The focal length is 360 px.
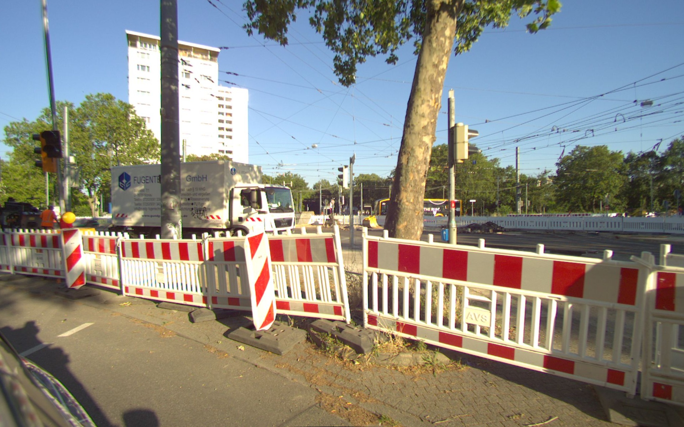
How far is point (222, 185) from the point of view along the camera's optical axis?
1330cm

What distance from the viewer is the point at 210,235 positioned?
1376 cm

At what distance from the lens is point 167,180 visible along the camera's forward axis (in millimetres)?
12205

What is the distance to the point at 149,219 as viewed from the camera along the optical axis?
1465 cm

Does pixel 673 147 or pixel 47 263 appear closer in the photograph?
pixel 47 263

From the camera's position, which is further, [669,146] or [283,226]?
[669,146]

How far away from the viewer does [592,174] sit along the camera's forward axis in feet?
200

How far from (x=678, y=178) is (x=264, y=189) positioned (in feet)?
292

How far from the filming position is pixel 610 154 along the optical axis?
61.1m

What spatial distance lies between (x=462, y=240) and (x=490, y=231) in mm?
7084

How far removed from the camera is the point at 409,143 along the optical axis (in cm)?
412

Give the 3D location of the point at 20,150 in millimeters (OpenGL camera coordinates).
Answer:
(-40011, 7592, -45022)

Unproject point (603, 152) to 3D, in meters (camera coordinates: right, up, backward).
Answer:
(46.21, 10.13, -61.62)

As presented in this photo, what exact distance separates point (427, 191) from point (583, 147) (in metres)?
29.6

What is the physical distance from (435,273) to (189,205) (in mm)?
9907

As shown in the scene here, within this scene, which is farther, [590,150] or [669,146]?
[669,146]

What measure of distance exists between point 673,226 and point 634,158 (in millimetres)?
73093

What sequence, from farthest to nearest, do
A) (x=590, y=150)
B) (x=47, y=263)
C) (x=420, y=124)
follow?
(x=590, y=150)
(x=47, y=263)
(x=420, y=124)

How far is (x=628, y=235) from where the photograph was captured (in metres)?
21.2

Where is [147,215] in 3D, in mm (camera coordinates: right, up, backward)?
(-7844, -139, -14734)

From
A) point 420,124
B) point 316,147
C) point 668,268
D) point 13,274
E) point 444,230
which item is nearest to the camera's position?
point 420,124

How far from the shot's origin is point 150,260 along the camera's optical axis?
5339 mm

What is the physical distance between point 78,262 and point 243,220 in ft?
22.3
